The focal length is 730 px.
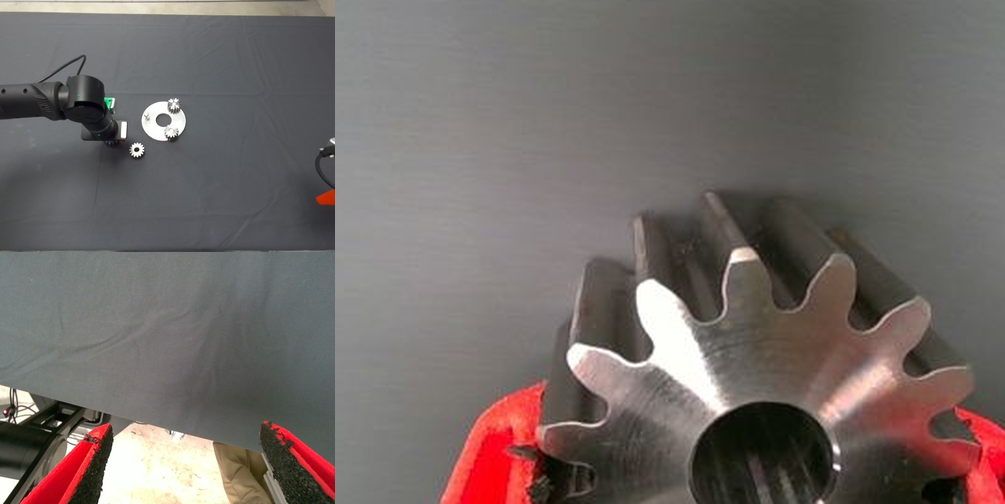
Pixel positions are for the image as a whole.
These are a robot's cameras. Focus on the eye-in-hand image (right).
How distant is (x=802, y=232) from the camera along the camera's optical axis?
85 millimetres

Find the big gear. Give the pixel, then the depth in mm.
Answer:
(758, 444), 85 mm

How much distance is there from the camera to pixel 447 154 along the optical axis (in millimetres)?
104

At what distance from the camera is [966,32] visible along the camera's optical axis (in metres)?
0.098

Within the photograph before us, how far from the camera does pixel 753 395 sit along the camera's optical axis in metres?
0.075

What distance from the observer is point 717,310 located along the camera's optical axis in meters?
0.074

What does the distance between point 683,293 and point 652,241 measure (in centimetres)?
1.6

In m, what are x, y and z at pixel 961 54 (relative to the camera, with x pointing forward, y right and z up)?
(0.099, 0.040, 0.027)

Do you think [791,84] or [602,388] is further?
[791,84]

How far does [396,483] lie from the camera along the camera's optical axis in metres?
0.123

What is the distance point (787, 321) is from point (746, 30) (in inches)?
1.76

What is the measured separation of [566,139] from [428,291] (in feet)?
0.106

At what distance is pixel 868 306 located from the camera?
7.7cm

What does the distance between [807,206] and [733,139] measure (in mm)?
15

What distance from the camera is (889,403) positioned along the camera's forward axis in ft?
0.248

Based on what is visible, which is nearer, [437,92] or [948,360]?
[948,360]

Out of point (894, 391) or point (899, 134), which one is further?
point (899, 134)

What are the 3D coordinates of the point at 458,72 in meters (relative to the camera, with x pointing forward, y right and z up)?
(0.100, -0.029, 0.025)
